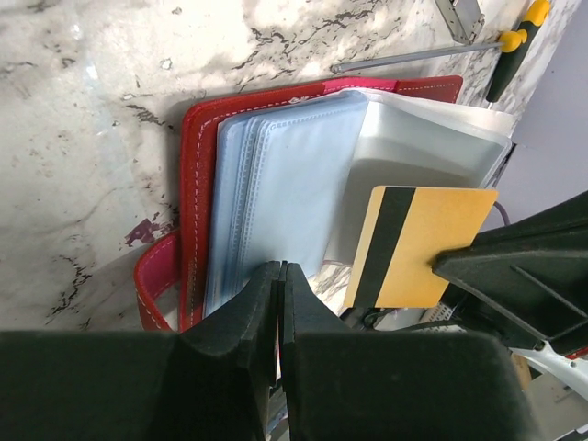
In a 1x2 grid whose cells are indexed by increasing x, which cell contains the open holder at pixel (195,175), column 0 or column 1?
column 0
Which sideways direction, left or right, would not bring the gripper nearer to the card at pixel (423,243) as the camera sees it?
left
